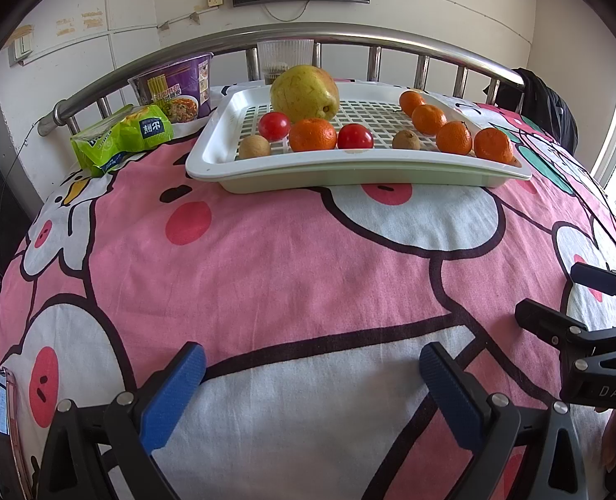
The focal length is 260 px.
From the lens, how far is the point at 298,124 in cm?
18.0

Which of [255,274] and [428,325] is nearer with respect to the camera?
[428,325]

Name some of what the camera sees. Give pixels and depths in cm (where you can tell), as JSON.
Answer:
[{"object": "curved steel-tube headboard rail", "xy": [274, 35]}, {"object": "pink cartoon-print cotton sheet", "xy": [299, 267], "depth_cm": 14.0}, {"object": "white tray", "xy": [350, 172]}]

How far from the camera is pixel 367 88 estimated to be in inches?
12.54

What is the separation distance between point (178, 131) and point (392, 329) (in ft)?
1.035

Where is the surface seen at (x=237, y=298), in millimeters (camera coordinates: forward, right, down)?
(127, -37, 25)

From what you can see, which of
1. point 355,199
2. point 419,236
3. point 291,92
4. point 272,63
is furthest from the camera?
point 272,63

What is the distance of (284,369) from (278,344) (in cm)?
1.3

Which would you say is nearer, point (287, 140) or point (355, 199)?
point (355, 199)

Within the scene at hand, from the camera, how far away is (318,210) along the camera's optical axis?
0.173 meters

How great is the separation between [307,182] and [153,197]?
136mm

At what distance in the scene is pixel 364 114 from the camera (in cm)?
28.5

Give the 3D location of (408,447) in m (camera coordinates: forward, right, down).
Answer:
(0.077, 0.043, 0.082)

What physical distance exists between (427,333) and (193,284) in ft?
0.421

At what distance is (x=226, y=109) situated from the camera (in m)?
0.240

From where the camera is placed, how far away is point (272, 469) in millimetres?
73

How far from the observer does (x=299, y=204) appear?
17.7 cm

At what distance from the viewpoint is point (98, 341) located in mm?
106
